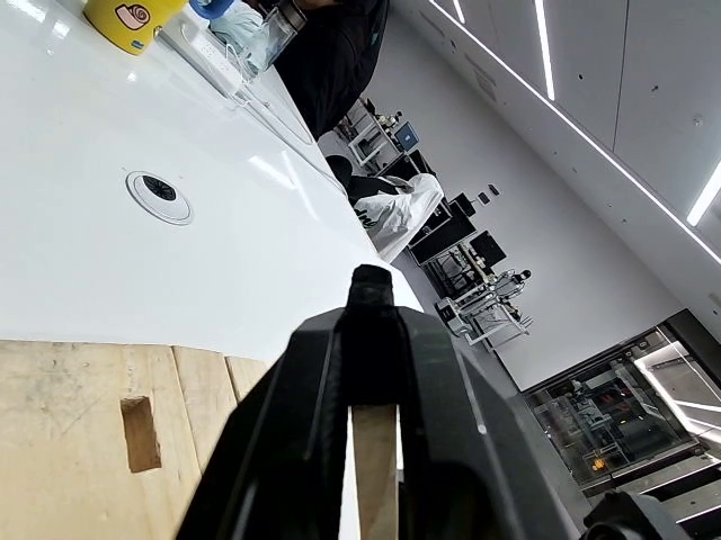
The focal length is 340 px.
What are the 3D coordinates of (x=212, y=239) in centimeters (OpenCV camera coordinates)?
(-15.3, -5.5, 33.7)

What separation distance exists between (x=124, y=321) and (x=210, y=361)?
0.06 meters

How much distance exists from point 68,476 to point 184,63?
0.63 m

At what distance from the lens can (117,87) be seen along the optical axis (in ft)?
1.18

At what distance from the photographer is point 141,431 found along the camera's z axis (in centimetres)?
16.5

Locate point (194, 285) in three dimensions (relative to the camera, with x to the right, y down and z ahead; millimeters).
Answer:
(-144, -8, 283)

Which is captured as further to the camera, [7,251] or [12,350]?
[7,251]

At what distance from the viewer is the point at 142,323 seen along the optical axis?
226mm

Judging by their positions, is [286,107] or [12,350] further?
[286,107]

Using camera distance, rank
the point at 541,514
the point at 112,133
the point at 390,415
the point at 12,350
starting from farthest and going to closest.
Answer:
the point at 112,133
the point at 12,350
the point at 390,415
the point at 541,514

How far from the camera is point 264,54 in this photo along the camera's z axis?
2.548ft

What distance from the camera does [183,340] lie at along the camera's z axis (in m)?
0.24

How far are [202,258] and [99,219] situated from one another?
0.259 ft

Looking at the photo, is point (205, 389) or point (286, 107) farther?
point (286, 107)

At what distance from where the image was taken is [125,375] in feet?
0.57

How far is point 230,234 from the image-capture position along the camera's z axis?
367 mm

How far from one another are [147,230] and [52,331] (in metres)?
0.12

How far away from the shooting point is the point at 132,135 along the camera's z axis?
0.33 meters

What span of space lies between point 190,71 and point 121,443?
1.998ft

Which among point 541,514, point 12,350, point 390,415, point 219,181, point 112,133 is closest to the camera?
point 541,514

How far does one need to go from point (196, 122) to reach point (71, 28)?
14.6 cm

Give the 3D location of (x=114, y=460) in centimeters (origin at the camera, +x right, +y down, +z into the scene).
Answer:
(-11.1, 7.2, 14.9)

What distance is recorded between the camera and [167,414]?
179 mm
